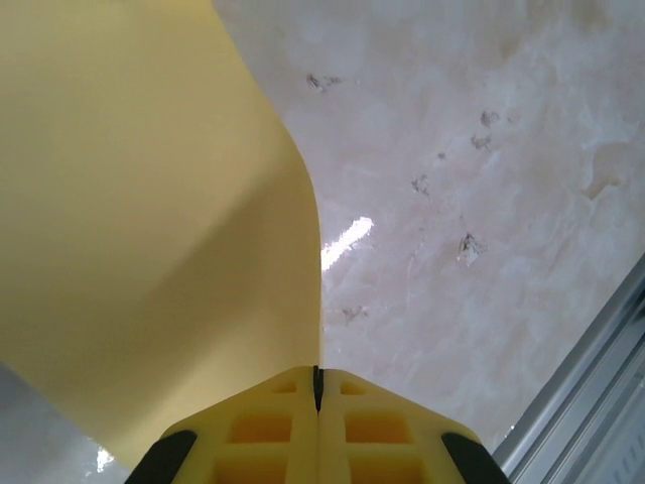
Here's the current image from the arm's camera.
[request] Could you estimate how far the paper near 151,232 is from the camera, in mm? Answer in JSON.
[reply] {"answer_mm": 110}
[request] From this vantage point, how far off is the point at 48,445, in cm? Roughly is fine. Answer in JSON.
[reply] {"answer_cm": 11}
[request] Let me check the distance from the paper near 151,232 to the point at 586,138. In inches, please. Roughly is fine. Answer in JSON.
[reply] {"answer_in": 8}
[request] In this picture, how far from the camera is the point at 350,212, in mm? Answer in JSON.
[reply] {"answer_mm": 141}
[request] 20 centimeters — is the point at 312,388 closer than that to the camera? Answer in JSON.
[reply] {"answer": true}
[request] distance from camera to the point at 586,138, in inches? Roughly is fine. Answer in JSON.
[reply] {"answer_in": 8}
